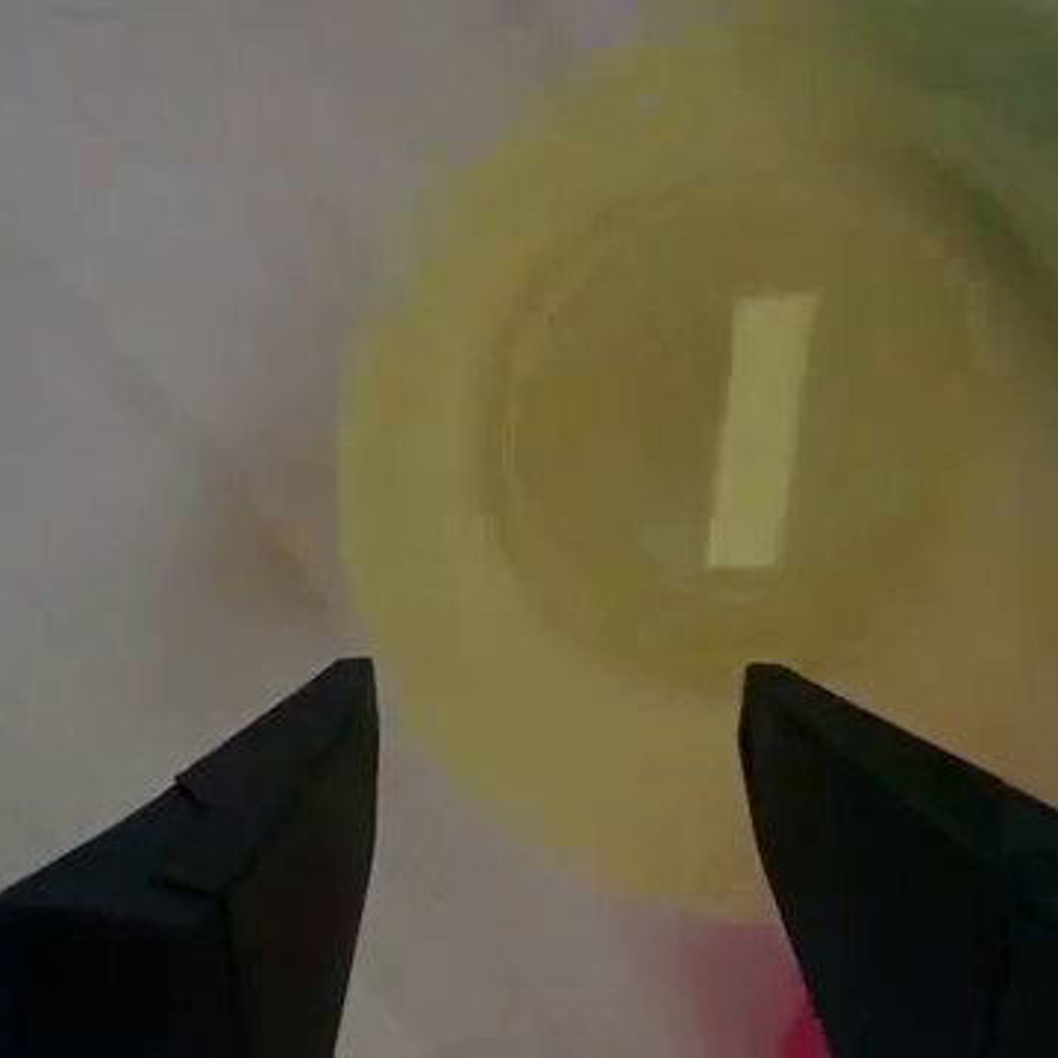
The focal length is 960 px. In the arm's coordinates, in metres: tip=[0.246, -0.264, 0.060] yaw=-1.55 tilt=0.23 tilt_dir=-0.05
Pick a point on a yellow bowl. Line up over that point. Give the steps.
Yellow bowl: at (833, 442)
Spot straight below the gripper: (514, 598)
Offset right in the picture ~ 0.053 m
Offset up in the picture ~ 0.027 m
Picture right, in the arm's axes = (cos(yaw), sin(yaw)) = (cos(-1.55), sin(-1.55)) = (0.021, -1.000)
Picture up, in the arm's axes = (-sin(yaw), cos(yaw)) = (1.000, 0.021)
Move = offset right * picture right + offset up * picture up = 0.053 * (0.021, -1.000) + 0.027 * (1.000, 0.021) = (0.028, -0.052) m
New position = tip + move = (0.246, -0.264) + (0.028, -0.052) = (0.274, -0.316) m
Distance to move = sqrt(0.028**2 + (-0.052)**2) = 0.059 m
Already lined up (within 0.02 m)? 0.059 >= 0.02, so no
